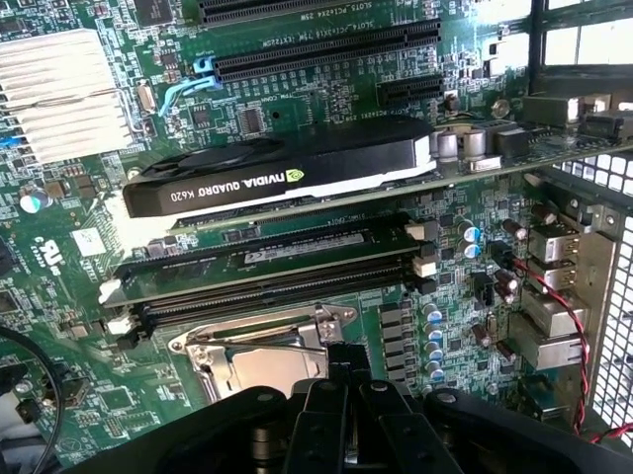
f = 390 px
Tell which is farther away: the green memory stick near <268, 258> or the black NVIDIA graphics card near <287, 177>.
Farther: the green memory stick
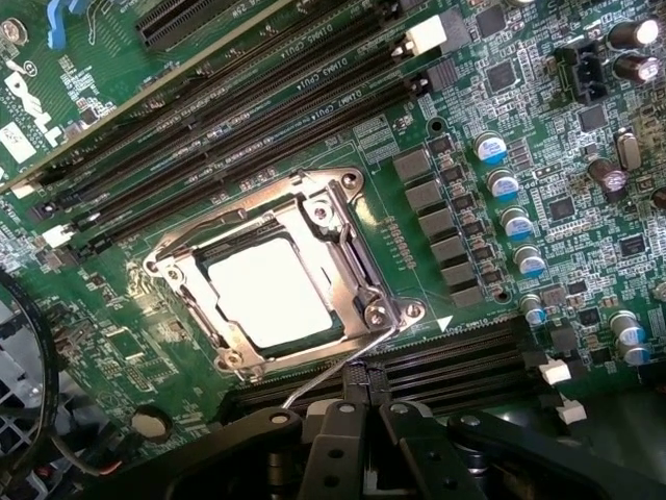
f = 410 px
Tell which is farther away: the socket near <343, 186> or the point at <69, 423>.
Farther: the point at <69, 423>
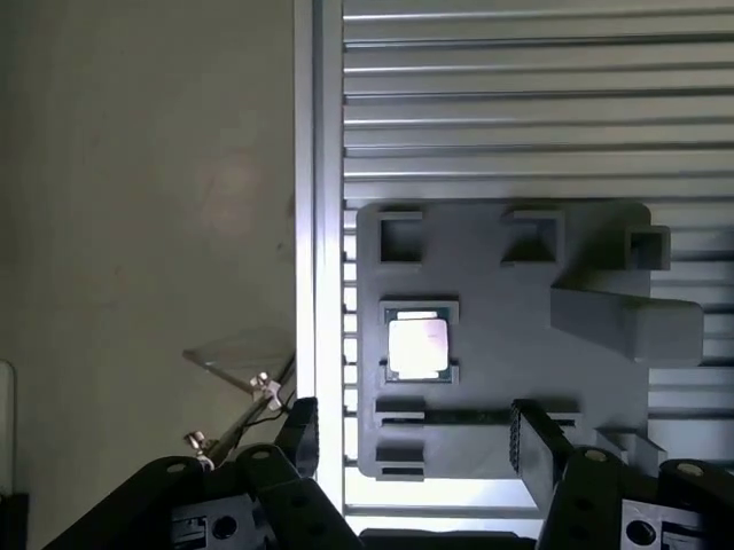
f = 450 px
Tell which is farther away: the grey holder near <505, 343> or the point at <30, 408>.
Farther: the point at <30, 408>
